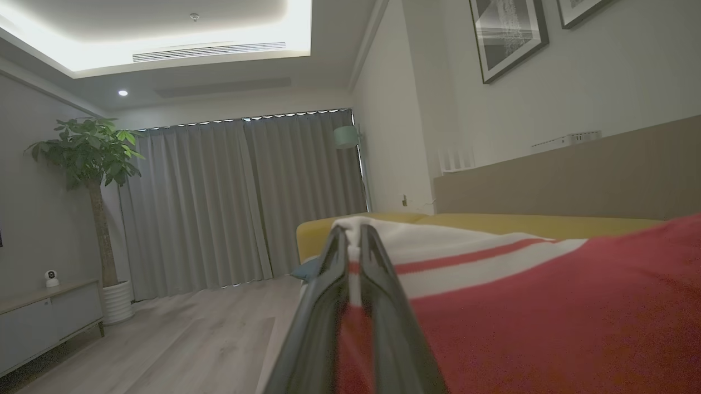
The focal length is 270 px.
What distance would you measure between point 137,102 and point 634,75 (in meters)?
4.29

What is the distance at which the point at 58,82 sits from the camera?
2.53m

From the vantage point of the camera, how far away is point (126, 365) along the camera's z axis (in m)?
1.62

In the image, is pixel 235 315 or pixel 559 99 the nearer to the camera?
pixel 559 99

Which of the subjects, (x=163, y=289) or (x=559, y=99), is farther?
(x=163, y=289)

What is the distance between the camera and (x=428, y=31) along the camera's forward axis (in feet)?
6.16

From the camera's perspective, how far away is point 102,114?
3161 mm

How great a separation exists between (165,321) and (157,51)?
251.5 centimetres

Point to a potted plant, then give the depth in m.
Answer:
(91, 148), 2.381 m

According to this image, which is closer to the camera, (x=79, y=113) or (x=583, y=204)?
(x=583, y=204)

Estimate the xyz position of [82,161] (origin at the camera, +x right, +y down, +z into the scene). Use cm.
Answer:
(-236.8, -31.6, 234.4)

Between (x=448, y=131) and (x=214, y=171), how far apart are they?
2.85 metres

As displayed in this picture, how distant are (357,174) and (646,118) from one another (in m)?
3.06

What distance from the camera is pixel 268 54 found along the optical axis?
2.74 metres

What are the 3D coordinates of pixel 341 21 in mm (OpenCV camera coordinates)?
(-79, -1578, 2492)

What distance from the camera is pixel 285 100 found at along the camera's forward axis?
3.64 meters

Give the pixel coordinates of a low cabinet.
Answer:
(45, 321)

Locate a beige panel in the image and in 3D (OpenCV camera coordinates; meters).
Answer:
(581,176), at (0.702, -0.065, 0.808)

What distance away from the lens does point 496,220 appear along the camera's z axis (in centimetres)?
95.8

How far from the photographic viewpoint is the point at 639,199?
65.7 cm

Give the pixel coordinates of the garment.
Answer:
(553, 310)
